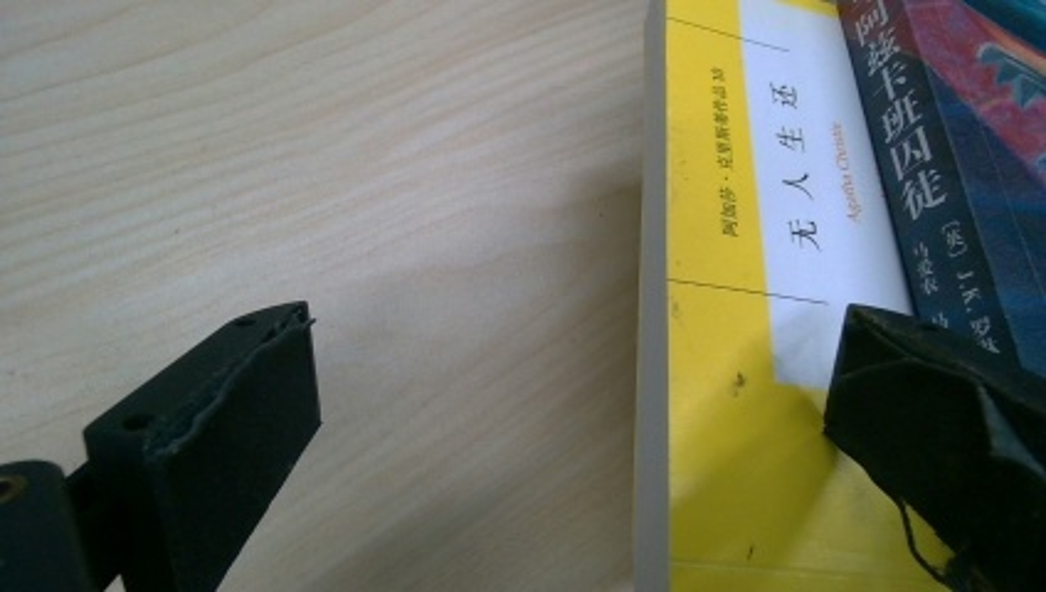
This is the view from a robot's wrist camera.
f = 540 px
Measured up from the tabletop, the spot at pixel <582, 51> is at 0 mm.
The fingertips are 35 mm off the tabletop.
